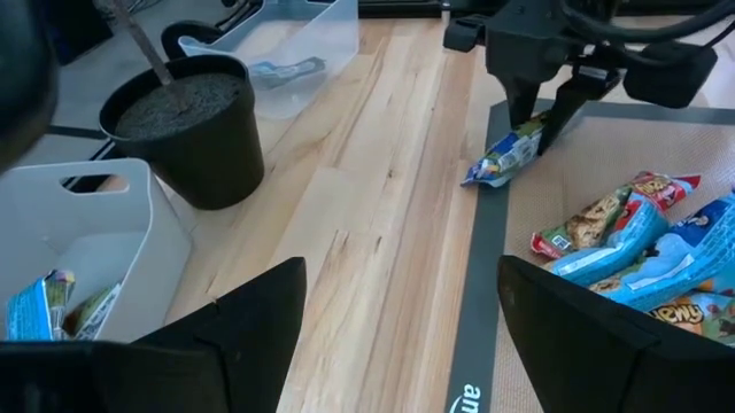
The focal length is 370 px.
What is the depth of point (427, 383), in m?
0.227
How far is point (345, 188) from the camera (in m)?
0.341
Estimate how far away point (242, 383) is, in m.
0.067
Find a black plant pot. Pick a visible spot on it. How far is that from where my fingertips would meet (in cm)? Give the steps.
Where the fingertips would meet: pixel (404, 275), depth ≈ 11.0 cm
Black plant pot: pixel (204, 158), depth ≈ 28.6 cm
Ahead = object depth - fingertip depth = 28.6 - 11.0 = 17.6 cm
Right of the fingertips ≈ -13.7 cm
Down from the fingertips ≈ -5.9 cm
Distance = √(ahead² + right² + down²) = √(17.6² + (-13.7)² + (-5.9)²) = 23.1 cm
